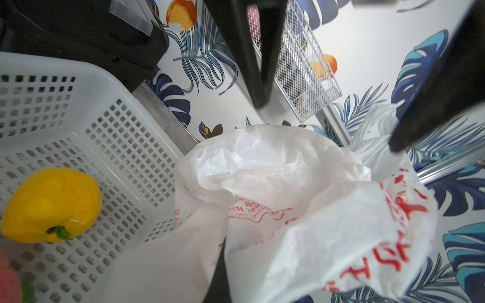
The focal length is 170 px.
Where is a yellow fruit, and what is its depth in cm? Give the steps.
Pixel: (50, 204)
Edges: (50, 168), (52, 242)
Apparent size = sqrt((52 - 50)^2 + (242 - 168)^2) = 74 px
True size ≈ 7.6 cm
Distance from the camera = focal length * true size / apparent size = 170 * 7.6 / 74 = 17.5 cm
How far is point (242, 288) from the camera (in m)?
0.061
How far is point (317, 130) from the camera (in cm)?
56.7
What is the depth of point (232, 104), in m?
0.562
